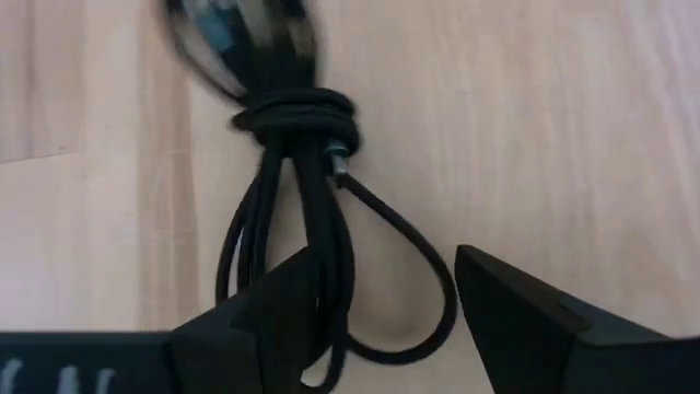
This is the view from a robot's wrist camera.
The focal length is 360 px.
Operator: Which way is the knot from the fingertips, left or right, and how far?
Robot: It comes to 2.7 cm to the left.
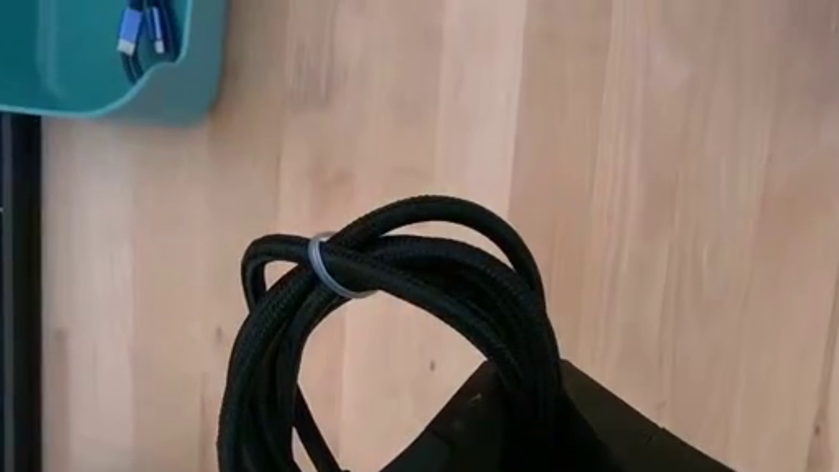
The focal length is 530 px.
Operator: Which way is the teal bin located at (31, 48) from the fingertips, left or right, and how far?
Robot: It comes to 27.5 cm to the left.
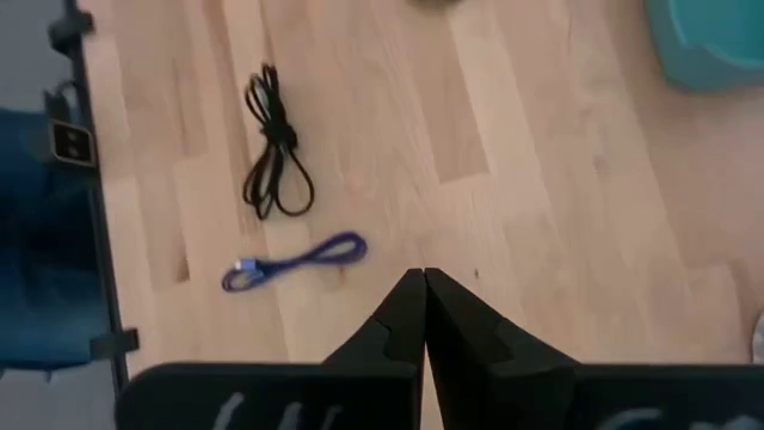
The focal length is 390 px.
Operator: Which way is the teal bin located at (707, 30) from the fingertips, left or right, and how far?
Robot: It comes to 28.1 cm to the right.
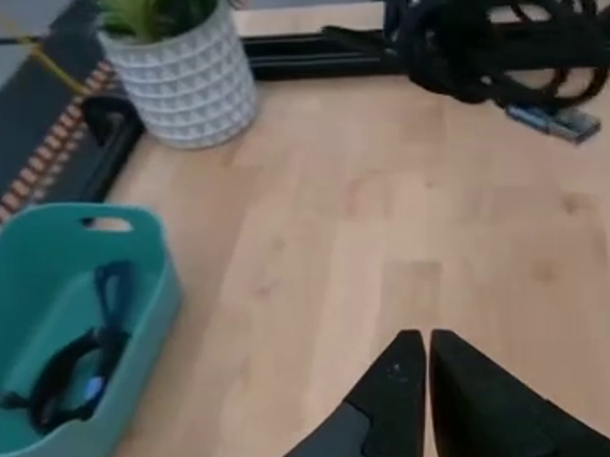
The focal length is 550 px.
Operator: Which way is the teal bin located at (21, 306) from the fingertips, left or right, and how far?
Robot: It comes to 30.1 cm to the left.
